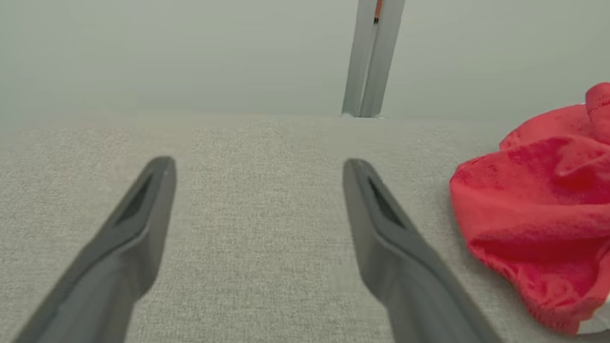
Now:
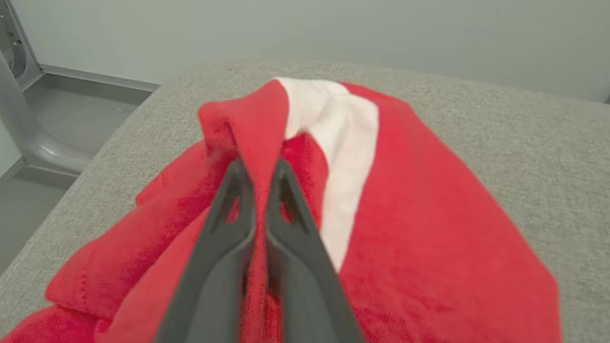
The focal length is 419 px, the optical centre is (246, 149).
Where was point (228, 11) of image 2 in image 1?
[59, 104]
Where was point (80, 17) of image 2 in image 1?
out of view
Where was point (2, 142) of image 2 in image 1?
out of view
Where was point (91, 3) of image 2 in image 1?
out of view
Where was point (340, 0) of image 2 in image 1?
[141, 88]
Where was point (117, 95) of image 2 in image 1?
out of view
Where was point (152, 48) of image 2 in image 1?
out of view
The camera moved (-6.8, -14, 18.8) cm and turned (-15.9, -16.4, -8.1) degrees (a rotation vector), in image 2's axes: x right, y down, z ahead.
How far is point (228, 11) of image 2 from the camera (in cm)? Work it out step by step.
Same point in image 1: (59, 104)
Lens distortion: small
Without the rotation = (59, 104) rotated by (15.9, 16.4, 8.1) degrees = (198, -30)
Disparity in y = -30 − 11 = -41 px
Pixels from centre = -30 − 149 = -179 px
Depth = (focal length × move down − pixels from centre × move ahead) ÷ disparity = (419 × (-14) − (-179) × 18.8) ÷ (-41) = (-5866 − (-3365.2)) ÷ (-41) = -2500.8 ÷ (-41) = 61.0 cm
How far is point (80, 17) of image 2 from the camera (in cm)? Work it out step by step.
Same point in image 1: out of view, so can't triangulate
Estimated depth ≈ 71.5 cm
